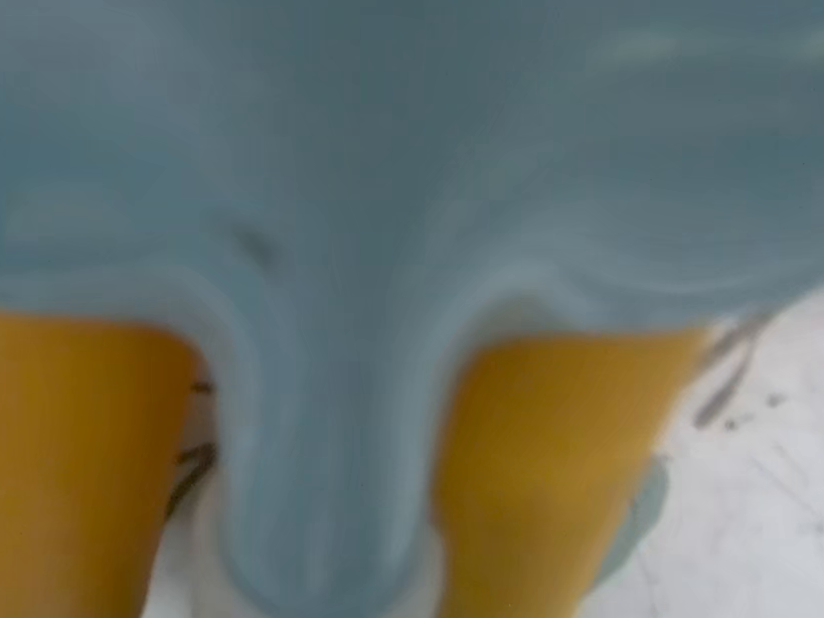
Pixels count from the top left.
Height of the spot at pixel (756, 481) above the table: 0.000 m
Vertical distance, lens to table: 0.072 m
